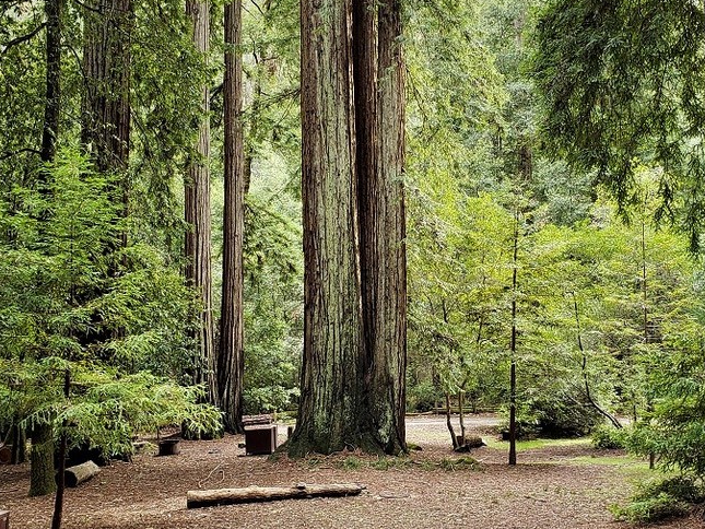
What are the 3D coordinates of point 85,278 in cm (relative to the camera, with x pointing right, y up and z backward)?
(-262, -14, -766)

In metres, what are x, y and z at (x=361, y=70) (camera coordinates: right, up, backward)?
(0.17, 3.47, -13.60)

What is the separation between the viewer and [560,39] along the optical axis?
9.04 m

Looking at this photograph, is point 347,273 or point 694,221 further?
point 347,273

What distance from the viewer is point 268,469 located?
37.7 feet

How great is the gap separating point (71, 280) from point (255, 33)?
14944 mm

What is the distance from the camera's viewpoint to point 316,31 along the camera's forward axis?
12.8m

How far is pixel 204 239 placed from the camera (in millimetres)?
18260

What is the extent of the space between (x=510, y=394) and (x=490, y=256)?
2.59m

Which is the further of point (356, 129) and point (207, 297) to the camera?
point (207, 297)

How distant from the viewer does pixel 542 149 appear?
9.84 meters

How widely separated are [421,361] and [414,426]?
547 centimetres

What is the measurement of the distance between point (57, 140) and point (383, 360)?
5.99 meters

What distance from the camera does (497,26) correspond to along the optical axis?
26.6m

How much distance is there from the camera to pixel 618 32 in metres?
8.64

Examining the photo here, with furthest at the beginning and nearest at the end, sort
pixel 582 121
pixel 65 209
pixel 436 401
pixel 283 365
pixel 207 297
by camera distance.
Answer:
pixel 436 401 → pixel 283 365 → pixel 207 297 → pixel 582 121 → pixel 65 209

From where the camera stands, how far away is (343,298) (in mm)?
12306

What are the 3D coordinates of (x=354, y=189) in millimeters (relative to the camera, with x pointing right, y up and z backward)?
(51, 1266, -12831)

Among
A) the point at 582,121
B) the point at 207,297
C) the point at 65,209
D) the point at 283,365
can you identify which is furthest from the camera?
the point at 283,365

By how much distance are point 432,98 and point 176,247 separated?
23.4 ft

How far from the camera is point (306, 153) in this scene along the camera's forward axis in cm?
1299

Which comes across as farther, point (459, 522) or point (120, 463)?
point (120, 463)

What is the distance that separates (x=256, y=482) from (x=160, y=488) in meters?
1.61
